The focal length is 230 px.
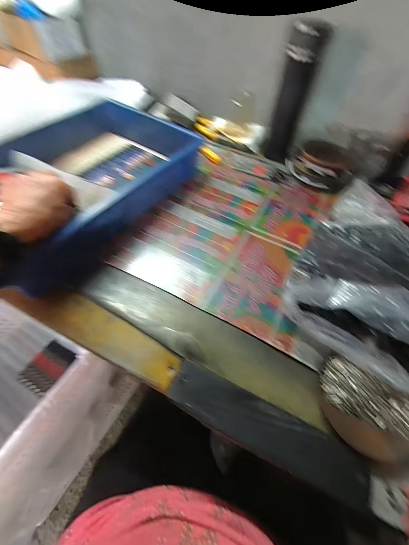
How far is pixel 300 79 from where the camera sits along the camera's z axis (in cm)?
43.8

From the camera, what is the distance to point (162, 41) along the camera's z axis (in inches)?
22.36

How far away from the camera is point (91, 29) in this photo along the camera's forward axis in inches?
23.05

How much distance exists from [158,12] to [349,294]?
0.740 meters

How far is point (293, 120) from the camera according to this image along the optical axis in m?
0.502

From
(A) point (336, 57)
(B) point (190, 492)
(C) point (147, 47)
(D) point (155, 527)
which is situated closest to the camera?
(D) point (155, 527)

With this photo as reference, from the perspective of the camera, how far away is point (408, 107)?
425mm

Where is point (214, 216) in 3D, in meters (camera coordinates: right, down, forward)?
(0.020, -0.110, 0.443)

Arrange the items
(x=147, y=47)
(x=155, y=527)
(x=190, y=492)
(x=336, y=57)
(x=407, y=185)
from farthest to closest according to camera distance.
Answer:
(x=147, y=47) > (x=407, y=185) > (x=336, y=57) > (x=190, y=492) > (x=155, y=527)

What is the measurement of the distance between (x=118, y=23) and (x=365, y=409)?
34.47 inches

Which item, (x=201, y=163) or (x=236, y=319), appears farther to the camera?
(x=201, y=163)

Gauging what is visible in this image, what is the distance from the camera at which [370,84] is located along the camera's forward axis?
0.449 meters

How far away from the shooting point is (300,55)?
0.400 m

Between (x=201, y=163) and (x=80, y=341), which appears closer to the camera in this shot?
(x=80, y=341)

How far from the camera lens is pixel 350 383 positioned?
27.6 centimetres

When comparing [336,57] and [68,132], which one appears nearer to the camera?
[336,57]

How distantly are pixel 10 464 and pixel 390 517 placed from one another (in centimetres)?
50.1

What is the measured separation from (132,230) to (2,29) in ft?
2.169

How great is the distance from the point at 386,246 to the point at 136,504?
0.514 metres

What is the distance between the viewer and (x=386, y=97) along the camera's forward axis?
43.7 cm

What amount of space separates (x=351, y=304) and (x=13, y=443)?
1.711ft

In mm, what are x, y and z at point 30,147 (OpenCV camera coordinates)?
(-348, -250, 456)

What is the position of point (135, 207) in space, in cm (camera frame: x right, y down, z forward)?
(-11.9, -11.3, 39.2)
